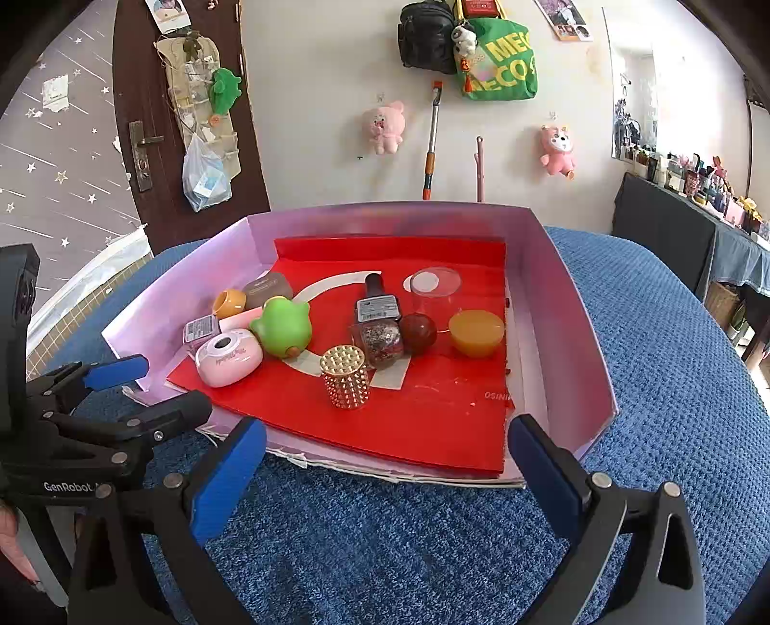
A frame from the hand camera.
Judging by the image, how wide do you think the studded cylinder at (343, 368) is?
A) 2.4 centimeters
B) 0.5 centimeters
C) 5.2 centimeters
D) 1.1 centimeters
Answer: A) 2.4 centimeters
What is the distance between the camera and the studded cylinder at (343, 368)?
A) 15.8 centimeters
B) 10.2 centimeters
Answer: A) 15.8 centimeters
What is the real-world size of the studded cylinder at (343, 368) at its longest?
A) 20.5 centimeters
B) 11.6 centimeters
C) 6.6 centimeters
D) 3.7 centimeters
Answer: D) 3.7 centimeters
